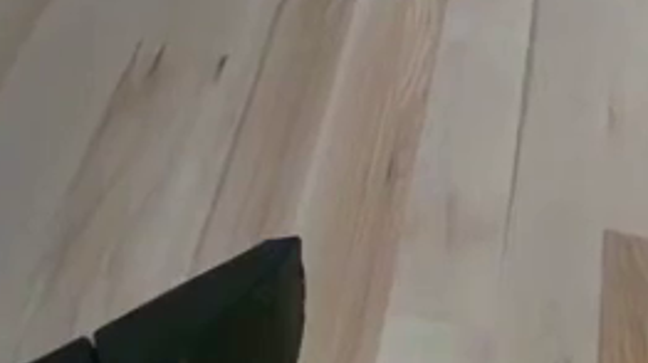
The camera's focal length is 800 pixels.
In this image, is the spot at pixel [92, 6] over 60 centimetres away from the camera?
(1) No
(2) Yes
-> 1
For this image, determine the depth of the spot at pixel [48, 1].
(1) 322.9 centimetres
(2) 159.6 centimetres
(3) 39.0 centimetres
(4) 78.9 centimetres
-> 3
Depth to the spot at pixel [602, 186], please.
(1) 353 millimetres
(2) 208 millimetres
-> 1
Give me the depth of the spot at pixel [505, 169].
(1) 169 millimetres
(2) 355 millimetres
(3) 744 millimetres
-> 2
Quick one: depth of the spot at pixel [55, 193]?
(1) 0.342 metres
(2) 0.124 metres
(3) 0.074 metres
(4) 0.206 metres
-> 1
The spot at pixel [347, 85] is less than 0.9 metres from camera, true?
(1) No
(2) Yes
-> 2
